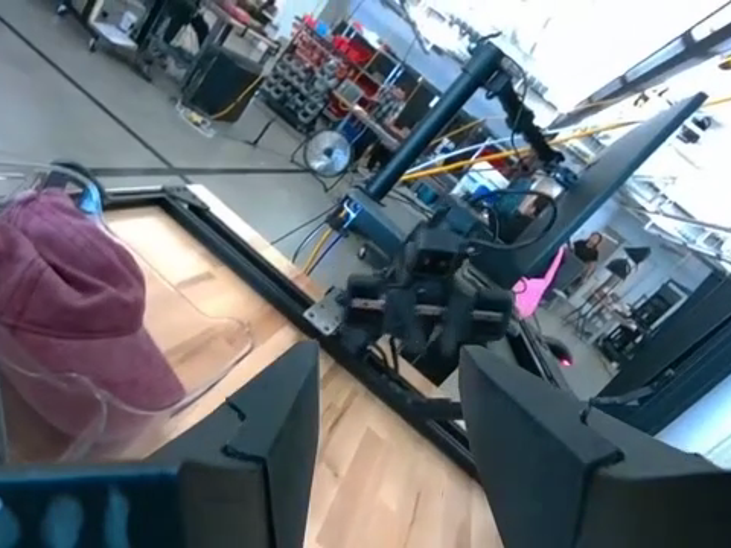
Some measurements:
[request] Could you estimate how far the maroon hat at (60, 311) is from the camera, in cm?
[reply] Estimated at 34 centimeters.
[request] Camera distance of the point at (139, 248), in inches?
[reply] It's about 25 inches away.
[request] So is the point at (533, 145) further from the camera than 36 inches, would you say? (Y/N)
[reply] Y
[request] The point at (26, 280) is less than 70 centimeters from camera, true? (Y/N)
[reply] Y
